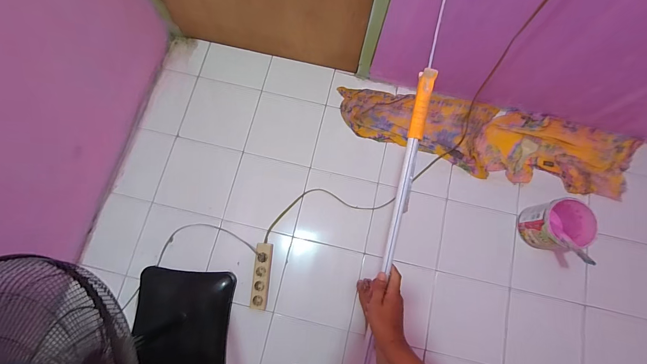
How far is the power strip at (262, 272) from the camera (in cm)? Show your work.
Opposite edges: (264, 242), (258, 309)
Physical size ≈ 25.7 cm
Apparent size = √((264 - 258)² + (309 - 242)²) = 67 px
Focal length ≈ 310 px
Depth = focal length × physical size / apparent size = 310 × 25.7 / 67 = 118.9 cm
